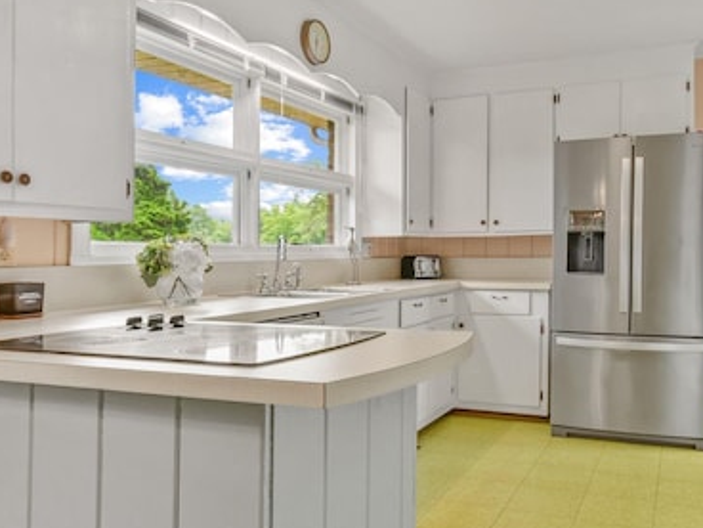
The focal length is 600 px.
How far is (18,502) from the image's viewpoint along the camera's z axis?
1.34 metres

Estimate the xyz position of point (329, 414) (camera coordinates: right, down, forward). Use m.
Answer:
(-0.03, 0.28, 1.18)

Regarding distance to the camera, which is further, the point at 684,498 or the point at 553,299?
the point at 553,299

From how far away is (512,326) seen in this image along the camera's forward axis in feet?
12.8

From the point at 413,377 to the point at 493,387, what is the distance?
303cm

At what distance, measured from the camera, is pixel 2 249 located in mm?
2084

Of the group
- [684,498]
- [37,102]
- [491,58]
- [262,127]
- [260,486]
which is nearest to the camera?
[260,486]

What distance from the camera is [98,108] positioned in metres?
1.96

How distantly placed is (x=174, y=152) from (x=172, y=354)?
1754 millimetres

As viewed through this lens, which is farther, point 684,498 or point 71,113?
point 684,498

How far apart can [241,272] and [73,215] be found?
120 centimetres

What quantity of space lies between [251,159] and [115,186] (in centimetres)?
122

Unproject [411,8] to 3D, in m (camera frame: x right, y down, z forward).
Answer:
(0.35, -1.45, 3.32)

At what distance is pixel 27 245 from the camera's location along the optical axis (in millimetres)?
2165

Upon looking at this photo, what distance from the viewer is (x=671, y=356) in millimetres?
3276

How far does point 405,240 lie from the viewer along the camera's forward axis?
15.5ft

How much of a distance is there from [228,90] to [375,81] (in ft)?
3.40

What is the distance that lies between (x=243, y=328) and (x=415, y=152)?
2.87 metres

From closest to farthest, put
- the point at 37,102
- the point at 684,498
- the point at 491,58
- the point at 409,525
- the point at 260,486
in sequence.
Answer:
the point at 260,486
the point at 409,525
the point at 37,102
the point at 684,498
the point at 491,58

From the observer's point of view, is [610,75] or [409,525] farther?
[610,75]

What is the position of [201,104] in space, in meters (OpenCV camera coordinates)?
(-0.70, -0.77, 2.98)

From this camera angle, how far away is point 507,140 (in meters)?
4.19

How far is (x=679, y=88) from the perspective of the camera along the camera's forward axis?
3594 mm
